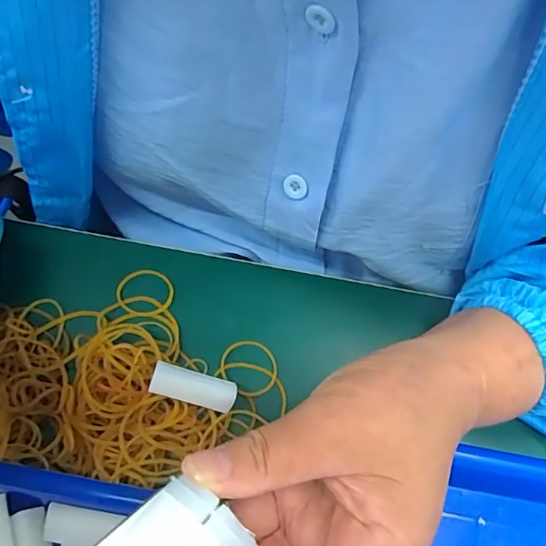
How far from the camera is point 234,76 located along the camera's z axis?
22.3 centimetres

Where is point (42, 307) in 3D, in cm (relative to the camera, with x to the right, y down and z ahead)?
(-13.8, 2.1, 29.8)

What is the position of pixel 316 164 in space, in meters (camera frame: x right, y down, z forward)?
(0.021, -0.051, 0.241)

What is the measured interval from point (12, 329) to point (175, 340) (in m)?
0.09

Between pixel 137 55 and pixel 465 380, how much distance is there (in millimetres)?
196

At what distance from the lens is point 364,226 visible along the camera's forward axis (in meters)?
0.25

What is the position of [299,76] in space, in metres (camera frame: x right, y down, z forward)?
(0.012, -0.085, 0.222)

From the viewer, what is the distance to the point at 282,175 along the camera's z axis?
9.93 inches

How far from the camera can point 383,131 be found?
0.21 m

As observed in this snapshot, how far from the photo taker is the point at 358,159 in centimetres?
22.7

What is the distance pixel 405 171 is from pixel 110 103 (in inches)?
5.70

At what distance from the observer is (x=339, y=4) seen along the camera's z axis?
189 mm

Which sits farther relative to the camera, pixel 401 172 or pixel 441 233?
pixel 441 233

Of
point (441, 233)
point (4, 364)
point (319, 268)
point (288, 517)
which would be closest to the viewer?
point (288, 517)

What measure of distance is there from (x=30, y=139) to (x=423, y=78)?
0.18 meters

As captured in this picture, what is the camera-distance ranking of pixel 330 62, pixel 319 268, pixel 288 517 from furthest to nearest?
pixel 319 268 → pixel 330 62 → pixel 288 517

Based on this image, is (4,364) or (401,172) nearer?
(401,172)

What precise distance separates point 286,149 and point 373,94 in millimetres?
50

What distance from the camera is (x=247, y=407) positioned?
0.28 meters

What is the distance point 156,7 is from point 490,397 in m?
0.21

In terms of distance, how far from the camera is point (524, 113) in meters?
0.18

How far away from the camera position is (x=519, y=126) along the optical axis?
0.19 metres

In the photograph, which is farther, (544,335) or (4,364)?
(4,364)
